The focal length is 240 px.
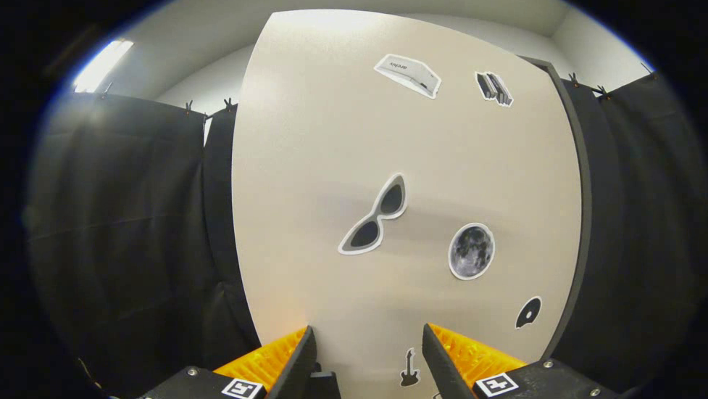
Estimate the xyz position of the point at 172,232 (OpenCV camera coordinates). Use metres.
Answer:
(-0.763, 0.120, 0.769)

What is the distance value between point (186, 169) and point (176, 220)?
269 mm

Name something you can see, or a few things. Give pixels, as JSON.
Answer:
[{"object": "shoe cabinet door", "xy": [406, 179]}, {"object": "dark strip", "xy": [585, 200]}]

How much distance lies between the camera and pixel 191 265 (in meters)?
0.816

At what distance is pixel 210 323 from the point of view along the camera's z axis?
776mm

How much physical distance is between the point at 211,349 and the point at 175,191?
0.811 meters

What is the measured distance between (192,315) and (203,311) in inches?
2.39

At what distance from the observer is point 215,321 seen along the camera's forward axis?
79.9 cm

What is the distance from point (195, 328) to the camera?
70.7 centimetres

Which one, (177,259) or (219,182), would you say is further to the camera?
(219,182)

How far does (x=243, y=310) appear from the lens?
0.890m

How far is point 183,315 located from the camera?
694 mm

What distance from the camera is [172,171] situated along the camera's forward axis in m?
0.810

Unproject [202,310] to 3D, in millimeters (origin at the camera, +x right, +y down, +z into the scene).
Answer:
(-683, 521, 776)

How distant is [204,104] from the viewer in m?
0.977

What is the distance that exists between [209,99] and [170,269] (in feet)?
3.156
